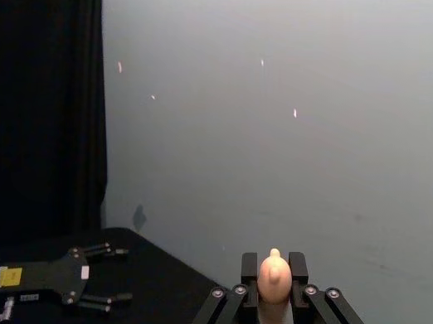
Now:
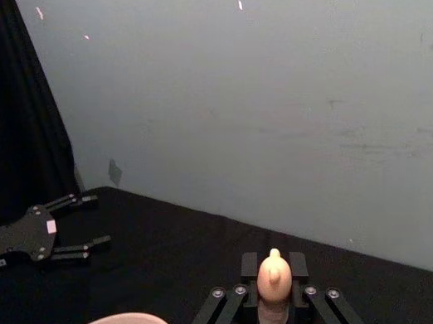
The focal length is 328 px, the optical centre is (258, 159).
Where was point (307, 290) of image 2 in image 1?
on the gripper
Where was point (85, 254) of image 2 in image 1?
[107, 308]
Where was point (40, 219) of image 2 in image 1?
[77, 262]
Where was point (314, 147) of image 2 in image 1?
[334, 252]
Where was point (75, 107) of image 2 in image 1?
[123, 150]
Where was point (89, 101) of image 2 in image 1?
[137, 149]
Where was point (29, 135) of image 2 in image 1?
[74, 164]
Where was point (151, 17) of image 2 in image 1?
[215, 99]
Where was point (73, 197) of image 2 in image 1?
[108, 247]
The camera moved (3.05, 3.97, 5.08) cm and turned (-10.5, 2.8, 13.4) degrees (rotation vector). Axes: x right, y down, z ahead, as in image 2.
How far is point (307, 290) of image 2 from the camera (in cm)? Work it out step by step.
Same point in image 1: it moves with the camera, so can't triangulate
Depth: about 13.6 cm
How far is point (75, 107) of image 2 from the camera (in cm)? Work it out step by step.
Same point in image 1: (123, 150)
Lens distortion: small
Corrected for the turn = (123, 150) rotated by (10.5, -2.8, -13.4) degrees = (97, 124)
Disparity in x = 97 - 75 = 22 px
Pixels from centre = 97 - 258 = -161 px
Depth = (focal length * move right - pixels from centre * move ahead) / disparity = (328 * 3.05 - (-161) * 5.08) / 22 = (1000.4 - (-817.88)) / 22 = 1818.28 / 22 = 82.6 cm
